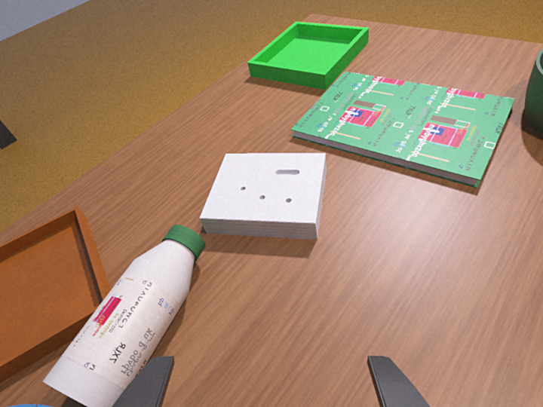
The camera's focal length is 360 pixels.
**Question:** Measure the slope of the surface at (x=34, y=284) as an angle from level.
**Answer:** about 0 degrees

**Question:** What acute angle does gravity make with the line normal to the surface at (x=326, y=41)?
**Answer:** about 2 degrees

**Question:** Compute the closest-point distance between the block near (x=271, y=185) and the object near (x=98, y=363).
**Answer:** about 2 cm

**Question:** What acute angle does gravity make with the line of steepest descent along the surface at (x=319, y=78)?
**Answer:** about 0 degrees

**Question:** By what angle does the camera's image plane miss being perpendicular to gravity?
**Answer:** about 44 degrees

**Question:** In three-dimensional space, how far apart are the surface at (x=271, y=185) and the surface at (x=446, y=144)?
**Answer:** about 16 cm

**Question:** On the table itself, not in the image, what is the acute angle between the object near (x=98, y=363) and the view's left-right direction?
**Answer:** about 67 degrees

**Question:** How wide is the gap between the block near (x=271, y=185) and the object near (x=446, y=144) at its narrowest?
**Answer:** about 3 cm

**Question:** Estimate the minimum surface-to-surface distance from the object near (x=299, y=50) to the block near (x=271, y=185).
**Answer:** about 14 cm

